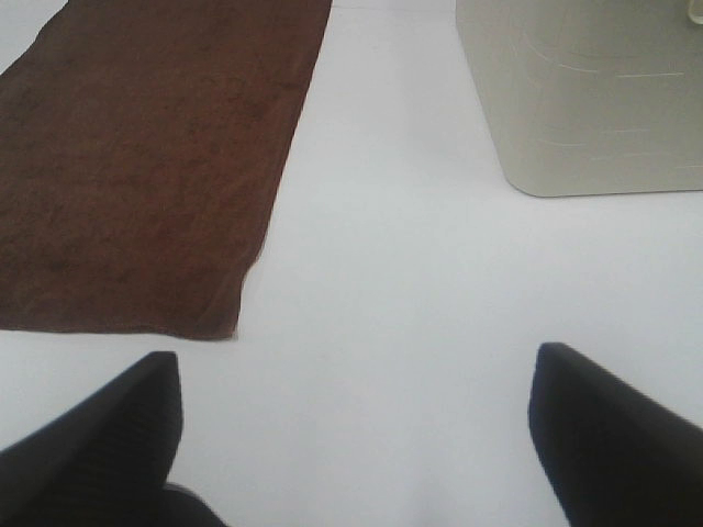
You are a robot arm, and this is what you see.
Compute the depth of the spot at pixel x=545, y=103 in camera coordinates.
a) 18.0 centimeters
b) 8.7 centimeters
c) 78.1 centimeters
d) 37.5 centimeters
d
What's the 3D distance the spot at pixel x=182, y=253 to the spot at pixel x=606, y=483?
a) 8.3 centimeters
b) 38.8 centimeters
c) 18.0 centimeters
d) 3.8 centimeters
b
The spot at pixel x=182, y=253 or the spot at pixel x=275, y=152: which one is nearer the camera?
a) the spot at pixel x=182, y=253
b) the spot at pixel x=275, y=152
a
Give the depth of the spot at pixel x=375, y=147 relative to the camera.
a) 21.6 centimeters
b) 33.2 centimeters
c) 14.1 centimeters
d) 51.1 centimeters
d
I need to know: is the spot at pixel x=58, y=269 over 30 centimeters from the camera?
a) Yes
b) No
a
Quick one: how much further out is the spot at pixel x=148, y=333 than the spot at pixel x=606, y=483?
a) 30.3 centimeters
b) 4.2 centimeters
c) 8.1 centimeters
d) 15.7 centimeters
a
